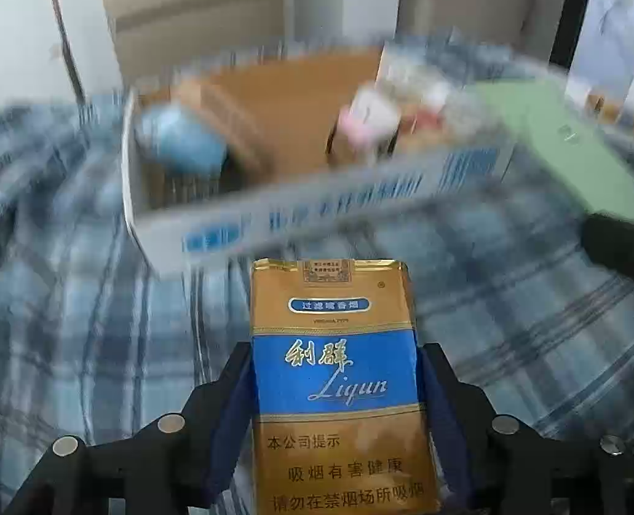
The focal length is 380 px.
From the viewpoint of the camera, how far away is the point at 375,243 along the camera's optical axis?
0.209m

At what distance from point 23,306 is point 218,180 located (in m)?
0.138

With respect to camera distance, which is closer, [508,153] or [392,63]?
[508,153]

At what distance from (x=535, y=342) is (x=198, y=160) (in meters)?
0.205

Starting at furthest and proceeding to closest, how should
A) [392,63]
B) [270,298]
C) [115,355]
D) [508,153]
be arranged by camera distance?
[392,63]
[508,153]
[115,355]
[270,298]

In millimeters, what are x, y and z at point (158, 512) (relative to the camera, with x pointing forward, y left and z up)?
(53, 30, -46)

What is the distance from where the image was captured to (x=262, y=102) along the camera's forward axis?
0.323 metres

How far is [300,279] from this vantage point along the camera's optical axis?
0.126 m

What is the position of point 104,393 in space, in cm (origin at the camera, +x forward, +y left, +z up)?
(14.7, 9.9, -6.3)

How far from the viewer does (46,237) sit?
21.6 cm

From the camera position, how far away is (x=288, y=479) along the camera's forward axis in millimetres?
93

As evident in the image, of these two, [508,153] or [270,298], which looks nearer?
[270,298]

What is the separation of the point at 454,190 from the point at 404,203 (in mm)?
38

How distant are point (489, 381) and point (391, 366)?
2.76 inches

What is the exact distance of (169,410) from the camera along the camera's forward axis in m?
0.146

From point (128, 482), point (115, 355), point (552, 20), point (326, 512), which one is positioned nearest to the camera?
point (128, 482)

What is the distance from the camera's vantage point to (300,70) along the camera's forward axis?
31.6 centimetres

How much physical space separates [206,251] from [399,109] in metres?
0.182

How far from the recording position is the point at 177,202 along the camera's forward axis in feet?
0.652

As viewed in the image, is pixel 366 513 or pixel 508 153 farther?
pixel 508 153

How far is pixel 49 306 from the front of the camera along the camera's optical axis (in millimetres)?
179

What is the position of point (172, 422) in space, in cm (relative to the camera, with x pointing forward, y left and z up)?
(7.8, 3.4, -3.9)

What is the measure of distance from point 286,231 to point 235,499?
0.132 meters
